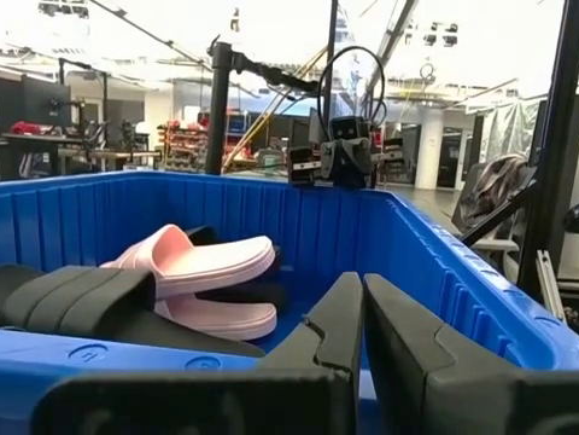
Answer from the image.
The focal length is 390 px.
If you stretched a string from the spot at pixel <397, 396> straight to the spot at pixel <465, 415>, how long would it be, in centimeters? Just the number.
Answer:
2.9
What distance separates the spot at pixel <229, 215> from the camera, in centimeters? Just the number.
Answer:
55.1
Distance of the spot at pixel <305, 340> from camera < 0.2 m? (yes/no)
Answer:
yes
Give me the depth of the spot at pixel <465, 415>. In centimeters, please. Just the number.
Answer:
4.4
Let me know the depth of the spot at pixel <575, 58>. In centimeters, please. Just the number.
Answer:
61.8
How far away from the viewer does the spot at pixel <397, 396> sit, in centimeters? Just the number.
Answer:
7.2
